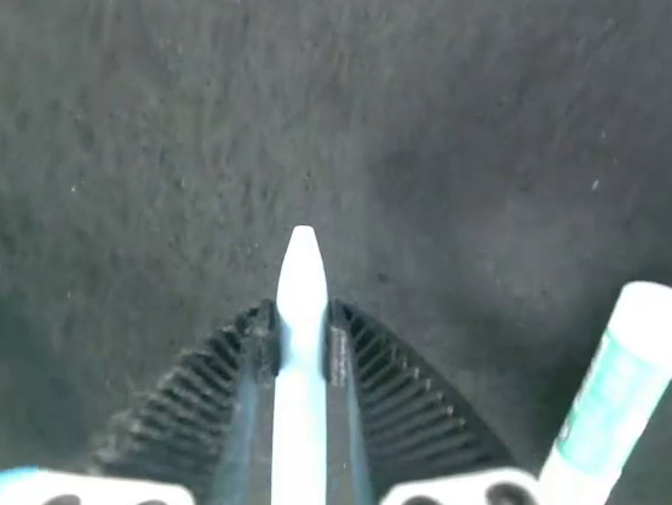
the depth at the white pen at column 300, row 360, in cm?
About 13.2 centimetres from the camera.
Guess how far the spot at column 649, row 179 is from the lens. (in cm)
I'd estimate 14.2 centimetres.
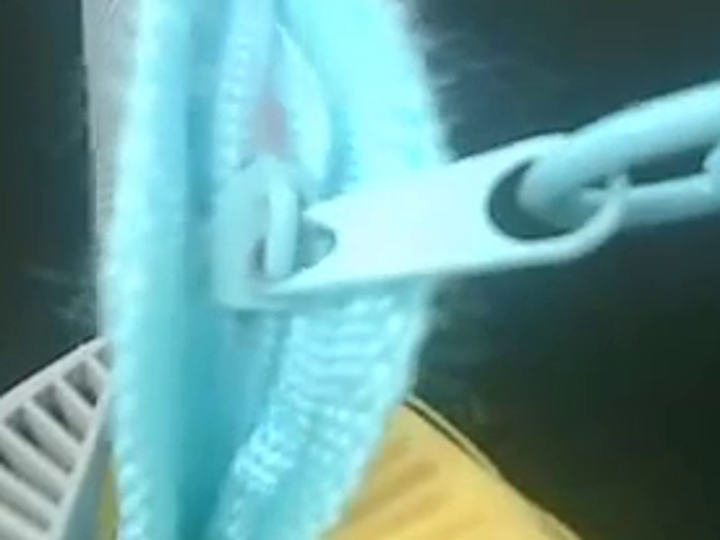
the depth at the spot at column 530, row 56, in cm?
About 43.0 centimetres from the camera.
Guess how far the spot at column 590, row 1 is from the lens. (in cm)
I'd estimate 45.2 centimetres.
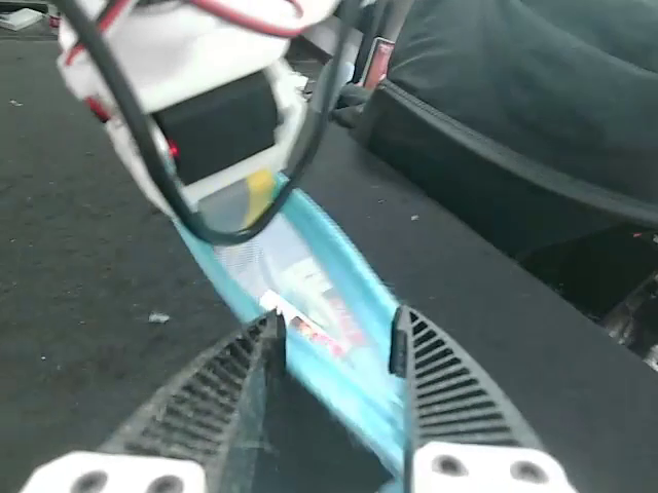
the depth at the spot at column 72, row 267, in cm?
About 32.2 centimetres from the camera.
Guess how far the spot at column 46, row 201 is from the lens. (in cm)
I'd estimate 35.8 centimetres.
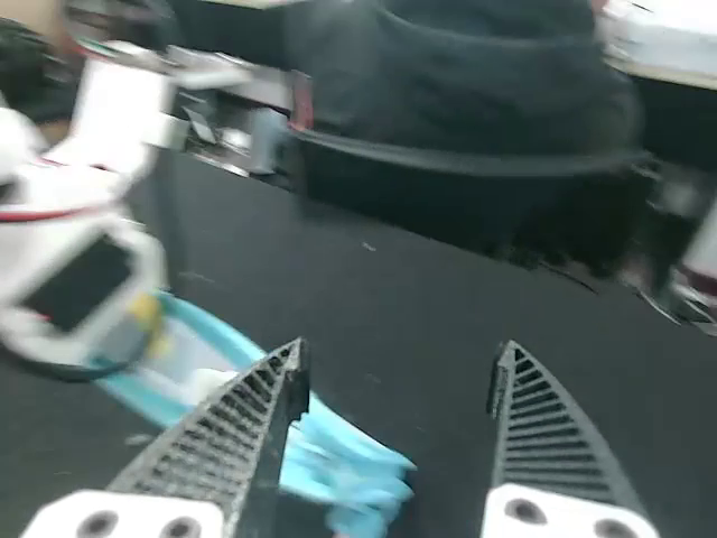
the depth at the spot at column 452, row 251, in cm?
About 51.9 centimetres from the camera.
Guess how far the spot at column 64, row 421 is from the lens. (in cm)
I'd estimate 35.5 centimetres.
